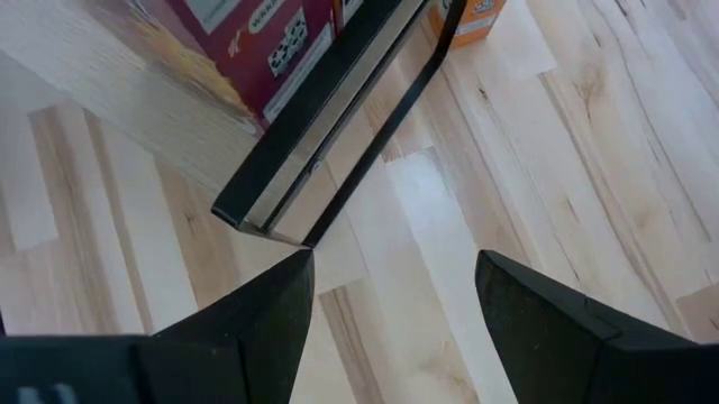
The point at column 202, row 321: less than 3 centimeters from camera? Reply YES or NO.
NO
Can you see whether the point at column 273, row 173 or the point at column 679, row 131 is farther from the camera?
the point at column 679, row 131
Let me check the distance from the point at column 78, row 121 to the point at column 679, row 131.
about 51.1 centimeters
